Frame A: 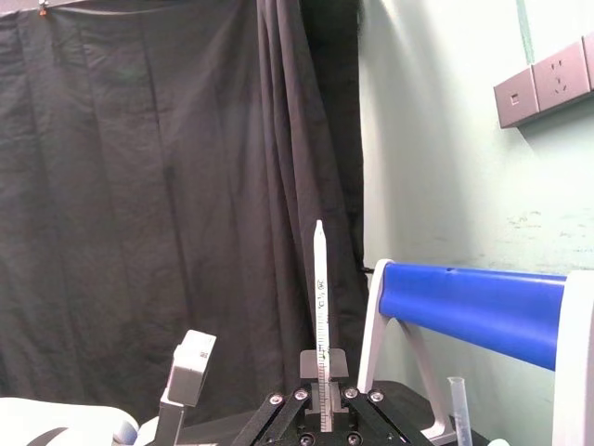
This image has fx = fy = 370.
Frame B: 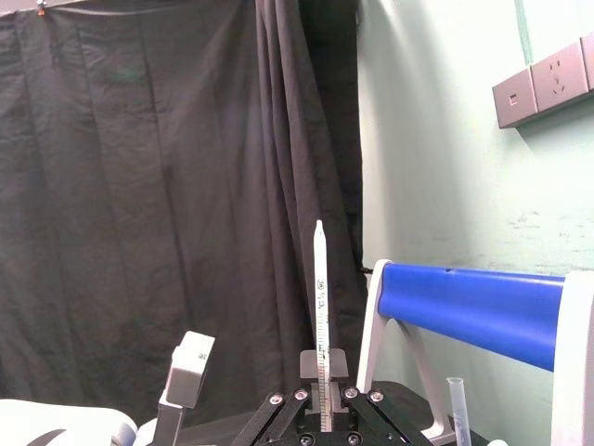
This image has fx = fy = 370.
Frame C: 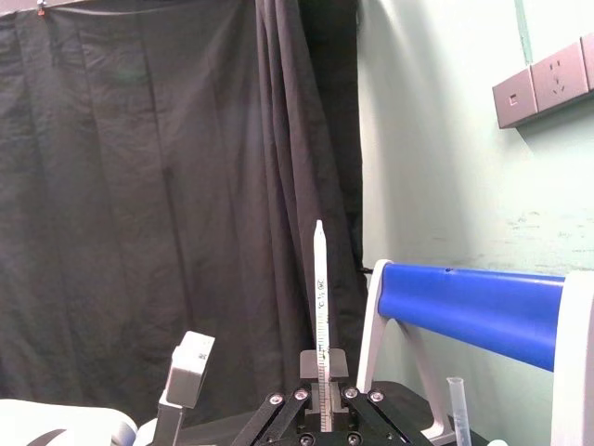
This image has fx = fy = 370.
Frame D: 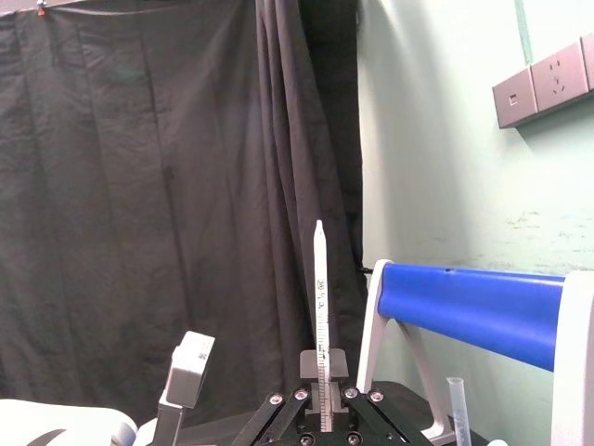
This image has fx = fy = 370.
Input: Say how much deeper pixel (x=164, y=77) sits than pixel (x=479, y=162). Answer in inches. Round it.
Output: ~14 inches
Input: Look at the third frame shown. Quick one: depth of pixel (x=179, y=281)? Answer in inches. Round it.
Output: ~46 inches
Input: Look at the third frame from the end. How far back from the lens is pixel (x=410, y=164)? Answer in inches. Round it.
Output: ~43 inches
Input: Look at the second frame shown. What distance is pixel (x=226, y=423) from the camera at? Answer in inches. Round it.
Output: ~27 inches
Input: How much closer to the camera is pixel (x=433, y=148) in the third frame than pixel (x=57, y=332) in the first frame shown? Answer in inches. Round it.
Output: 7 inches
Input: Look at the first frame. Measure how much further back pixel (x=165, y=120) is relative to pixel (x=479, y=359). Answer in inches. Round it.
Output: ~12 inches
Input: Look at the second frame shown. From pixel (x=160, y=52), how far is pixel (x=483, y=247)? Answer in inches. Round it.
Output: ~44 inches
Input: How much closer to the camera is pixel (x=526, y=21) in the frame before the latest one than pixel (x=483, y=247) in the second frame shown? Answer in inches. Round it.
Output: 7 inches
